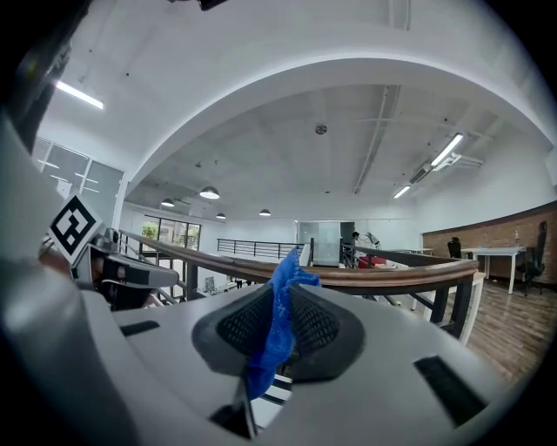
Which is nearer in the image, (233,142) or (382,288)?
(382,288)

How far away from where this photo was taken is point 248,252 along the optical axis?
763.1 centimetres

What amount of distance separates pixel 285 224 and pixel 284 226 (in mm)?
179

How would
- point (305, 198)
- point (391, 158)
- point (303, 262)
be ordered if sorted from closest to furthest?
point (391, 158), point (303, 262), point (305, 198)

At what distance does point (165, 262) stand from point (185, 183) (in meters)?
4.319

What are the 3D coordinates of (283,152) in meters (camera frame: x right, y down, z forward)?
(0.086, -1.972, 3.634)

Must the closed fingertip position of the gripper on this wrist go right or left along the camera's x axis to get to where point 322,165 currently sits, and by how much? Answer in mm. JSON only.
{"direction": "right", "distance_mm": 1448}

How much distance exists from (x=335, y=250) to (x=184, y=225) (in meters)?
9.054

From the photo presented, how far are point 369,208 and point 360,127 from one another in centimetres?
432.1

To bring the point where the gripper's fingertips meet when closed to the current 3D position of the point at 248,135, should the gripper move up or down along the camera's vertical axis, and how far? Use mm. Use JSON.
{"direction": "up", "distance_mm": 2187}

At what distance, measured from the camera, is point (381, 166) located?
348.4cm

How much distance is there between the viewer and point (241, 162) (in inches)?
164.60

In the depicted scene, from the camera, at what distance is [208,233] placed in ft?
26.362

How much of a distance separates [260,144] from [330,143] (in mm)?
1887

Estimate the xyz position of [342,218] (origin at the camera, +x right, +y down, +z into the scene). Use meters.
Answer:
(3.039, -0.018, 6.056)

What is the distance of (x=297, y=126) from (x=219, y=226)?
27.095 feet

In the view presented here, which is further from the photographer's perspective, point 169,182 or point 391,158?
point 169,182

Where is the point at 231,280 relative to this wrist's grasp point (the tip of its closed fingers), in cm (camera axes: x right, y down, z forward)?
(-382.8, 480.1, 917.3)

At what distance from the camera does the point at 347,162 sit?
380.9 cm

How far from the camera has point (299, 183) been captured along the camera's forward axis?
18.606 ft

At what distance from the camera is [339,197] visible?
20.107 ft

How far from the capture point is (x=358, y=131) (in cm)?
247.3

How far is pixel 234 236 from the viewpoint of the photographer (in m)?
8.367

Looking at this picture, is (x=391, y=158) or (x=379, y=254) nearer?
(x=379, y=254)

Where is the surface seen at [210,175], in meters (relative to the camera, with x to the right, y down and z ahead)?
(-2.866, -1.759, 4.841)

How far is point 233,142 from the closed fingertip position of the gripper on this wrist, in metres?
3.988

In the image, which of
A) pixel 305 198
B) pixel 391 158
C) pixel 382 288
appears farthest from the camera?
pixel 305 198
